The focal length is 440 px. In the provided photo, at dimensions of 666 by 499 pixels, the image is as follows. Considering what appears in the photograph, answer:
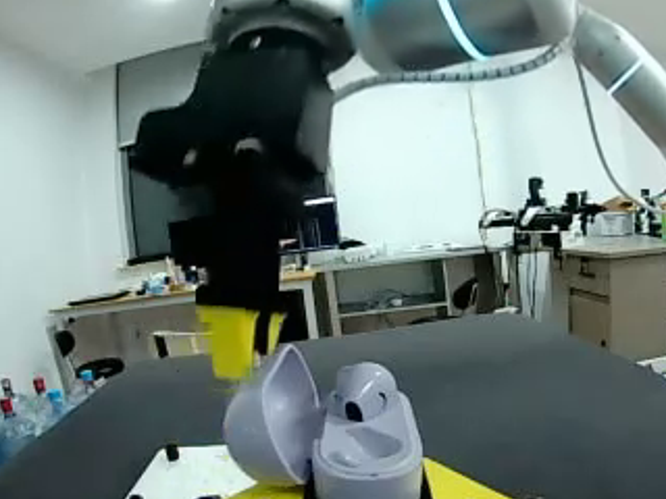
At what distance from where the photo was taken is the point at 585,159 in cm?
261.2

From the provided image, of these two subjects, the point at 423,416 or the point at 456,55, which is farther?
the point at 423,416

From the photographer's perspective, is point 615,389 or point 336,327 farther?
point 336,327

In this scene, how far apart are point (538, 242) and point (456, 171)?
83.8 cm

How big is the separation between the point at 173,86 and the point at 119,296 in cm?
158.4

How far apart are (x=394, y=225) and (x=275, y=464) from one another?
2.683 metres

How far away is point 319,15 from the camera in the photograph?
220 millimetres

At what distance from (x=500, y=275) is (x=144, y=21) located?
2.804m

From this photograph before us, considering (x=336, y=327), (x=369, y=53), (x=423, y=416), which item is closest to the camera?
(x=369, y=53)

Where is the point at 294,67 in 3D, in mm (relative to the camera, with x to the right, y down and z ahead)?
(-21, -95, 215)

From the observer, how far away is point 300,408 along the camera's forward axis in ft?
0.334

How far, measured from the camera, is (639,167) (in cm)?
255.0

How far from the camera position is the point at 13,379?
185.7cm

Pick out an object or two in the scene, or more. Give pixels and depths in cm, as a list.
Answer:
- earbud case [363,452]: 8.9 cm

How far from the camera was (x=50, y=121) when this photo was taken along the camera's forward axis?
2511 mm

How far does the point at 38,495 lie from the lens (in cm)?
25.6

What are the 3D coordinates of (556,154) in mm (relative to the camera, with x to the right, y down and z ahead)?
(1489, -676, 2645)

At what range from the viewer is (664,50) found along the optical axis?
2699 millimetres
